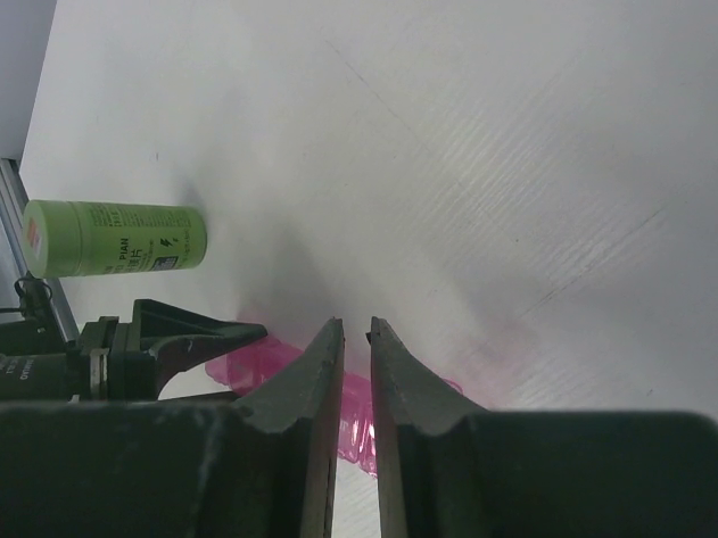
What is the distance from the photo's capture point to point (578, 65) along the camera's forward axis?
173mm

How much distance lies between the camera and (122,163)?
1.401 feet

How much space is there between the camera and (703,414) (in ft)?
0.50

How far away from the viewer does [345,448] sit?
0.791ft

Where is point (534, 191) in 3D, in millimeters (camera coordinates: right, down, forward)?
(74, -32, 186)

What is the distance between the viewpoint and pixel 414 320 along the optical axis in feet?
0.75

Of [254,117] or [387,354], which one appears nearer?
[387,354]

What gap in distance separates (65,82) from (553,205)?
0.56m

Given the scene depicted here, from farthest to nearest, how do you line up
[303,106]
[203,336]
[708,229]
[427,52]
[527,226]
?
[303,106] → [203,336] → [427,52] → [527,226] → [708,229]

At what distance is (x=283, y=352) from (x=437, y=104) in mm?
166

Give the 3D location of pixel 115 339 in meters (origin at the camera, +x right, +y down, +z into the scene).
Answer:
(-0.109, 0.032, 0.197)

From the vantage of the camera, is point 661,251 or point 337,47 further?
point 337,47

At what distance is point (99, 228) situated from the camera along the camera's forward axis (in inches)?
11.15

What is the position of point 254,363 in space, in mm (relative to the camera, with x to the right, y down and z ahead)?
(-66, 59, 278)

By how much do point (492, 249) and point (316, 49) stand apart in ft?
0.52

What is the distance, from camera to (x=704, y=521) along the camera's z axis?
0.094ft

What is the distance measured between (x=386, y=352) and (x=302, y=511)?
48 mm

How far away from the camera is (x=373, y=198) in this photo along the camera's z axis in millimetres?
240

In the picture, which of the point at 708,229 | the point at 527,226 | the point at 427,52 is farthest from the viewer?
the point at 427,52

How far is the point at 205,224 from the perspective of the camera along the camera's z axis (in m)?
0.34

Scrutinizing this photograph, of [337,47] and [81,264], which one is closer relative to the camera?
[337,47]

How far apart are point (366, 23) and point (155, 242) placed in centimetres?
20.0

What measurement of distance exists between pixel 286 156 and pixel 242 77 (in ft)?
0.24
